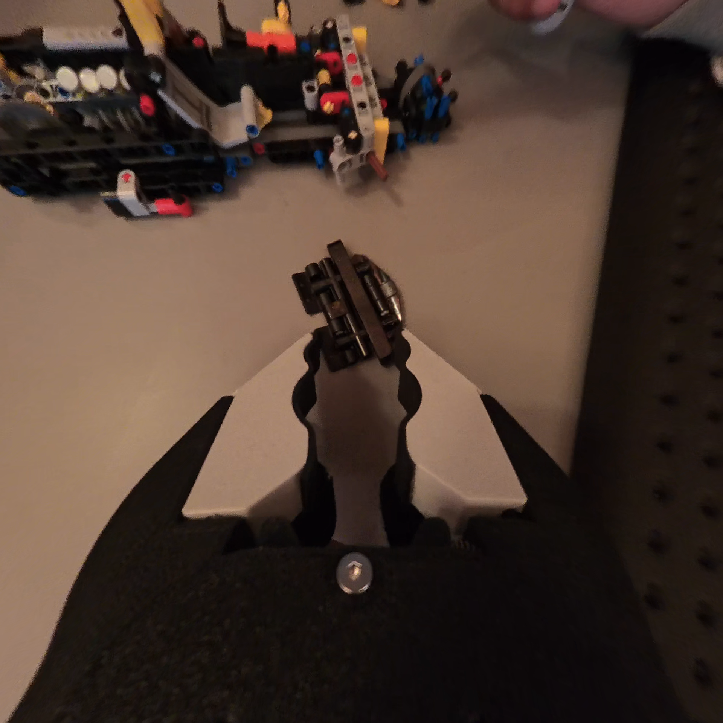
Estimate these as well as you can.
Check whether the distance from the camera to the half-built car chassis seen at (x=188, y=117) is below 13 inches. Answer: yes
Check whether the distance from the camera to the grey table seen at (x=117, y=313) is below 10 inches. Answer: yes
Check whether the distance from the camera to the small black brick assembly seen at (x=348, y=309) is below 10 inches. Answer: yes
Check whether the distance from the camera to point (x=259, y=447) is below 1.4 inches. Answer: no
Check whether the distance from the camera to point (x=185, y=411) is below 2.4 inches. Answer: no
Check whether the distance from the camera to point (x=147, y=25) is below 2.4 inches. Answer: no
